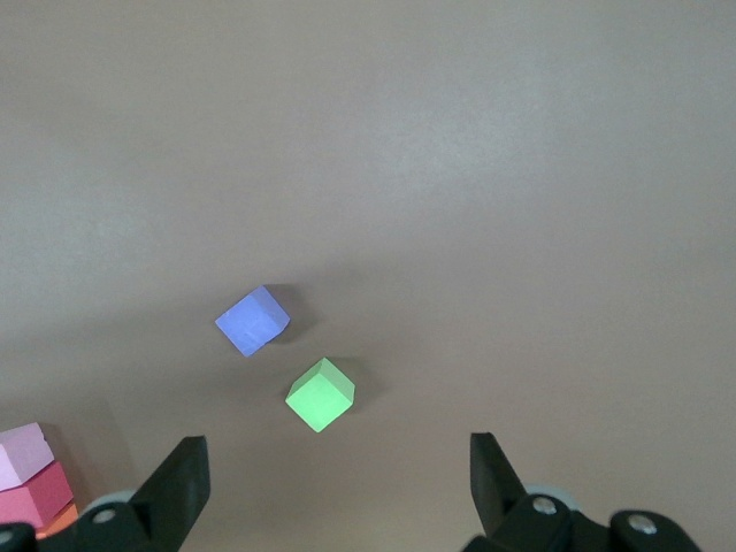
Q1. Find the true width of the loose purple cube located at x=253, y=320.
A1. I'd put it at 2.9 inches.

Q2. Measure the straight-line distance from the green cube located at x=321, y=393 to the loose purple cube located at x=253, y=320.
A2. Just about 4.8 inches.

Q3. From the camera, how far is the green cube located at x=321, y=393?
A3. The green cube located at x=321, y=393 sits about 21.6 inches away.

